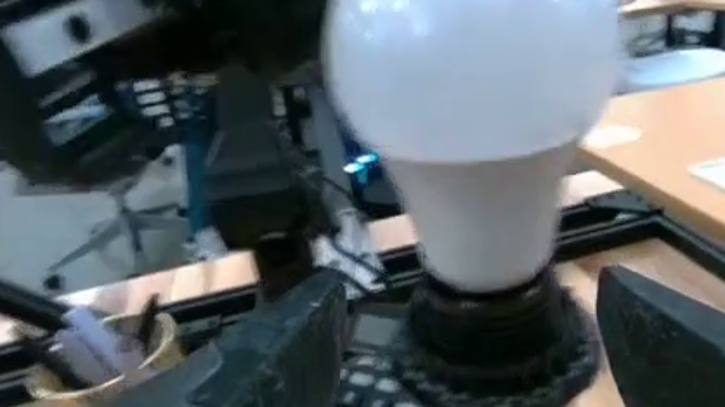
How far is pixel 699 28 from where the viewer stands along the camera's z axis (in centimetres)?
329.5

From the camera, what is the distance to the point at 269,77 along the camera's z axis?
0.513 feet

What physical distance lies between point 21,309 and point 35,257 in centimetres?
239.4

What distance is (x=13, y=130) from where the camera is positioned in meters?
0.114

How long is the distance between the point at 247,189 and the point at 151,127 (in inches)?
12.31

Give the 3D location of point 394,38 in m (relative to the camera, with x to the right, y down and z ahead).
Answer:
(0.006, -0.027, 0.093)

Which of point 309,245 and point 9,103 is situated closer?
point 9,103

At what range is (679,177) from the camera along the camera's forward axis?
659 mm

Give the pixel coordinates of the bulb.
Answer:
[472,71]

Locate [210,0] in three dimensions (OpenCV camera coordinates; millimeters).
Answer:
(-38, -52, 147)

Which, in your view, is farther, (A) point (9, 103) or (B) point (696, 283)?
(B) point (696, 283)

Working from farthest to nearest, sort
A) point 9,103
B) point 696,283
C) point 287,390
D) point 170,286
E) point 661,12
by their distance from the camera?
point 661,12 > point 170,286 > point 696,283 > point 9,103 > point 287,390

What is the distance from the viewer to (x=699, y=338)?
7.0 cm

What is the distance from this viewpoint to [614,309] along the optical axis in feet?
0.314

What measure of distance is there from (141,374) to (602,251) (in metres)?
0.414

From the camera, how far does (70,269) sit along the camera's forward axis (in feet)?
7.921

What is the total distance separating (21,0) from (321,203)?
0.364m

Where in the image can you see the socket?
(496, 352)

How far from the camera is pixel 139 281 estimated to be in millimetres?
648
